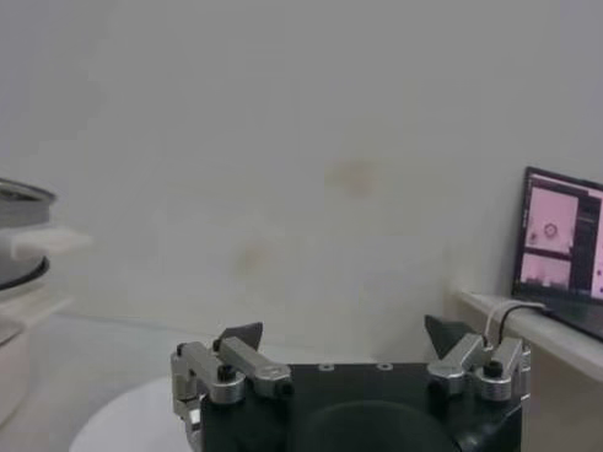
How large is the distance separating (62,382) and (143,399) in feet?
0.39

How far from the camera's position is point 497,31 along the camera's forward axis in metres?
0.75

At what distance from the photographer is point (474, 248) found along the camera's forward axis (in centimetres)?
77.1

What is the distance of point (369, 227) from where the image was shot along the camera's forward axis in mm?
741

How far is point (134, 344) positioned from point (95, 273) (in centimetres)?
14.9

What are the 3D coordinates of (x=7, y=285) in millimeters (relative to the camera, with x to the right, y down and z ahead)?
(-247, 50, 353)

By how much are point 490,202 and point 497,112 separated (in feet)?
0.57

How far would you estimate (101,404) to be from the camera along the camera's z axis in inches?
18.17

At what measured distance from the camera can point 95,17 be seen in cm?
66.2

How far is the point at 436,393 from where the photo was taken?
0.479ft

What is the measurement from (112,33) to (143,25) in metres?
0.05

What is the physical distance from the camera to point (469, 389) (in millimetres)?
150

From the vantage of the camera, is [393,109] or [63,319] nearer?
[63,319]

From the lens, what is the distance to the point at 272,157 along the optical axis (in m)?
0.71

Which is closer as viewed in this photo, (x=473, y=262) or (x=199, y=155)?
(x=199, y=155)

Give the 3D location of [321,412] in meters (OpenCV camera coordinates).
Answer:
(0.007, 0.062, 0.134)
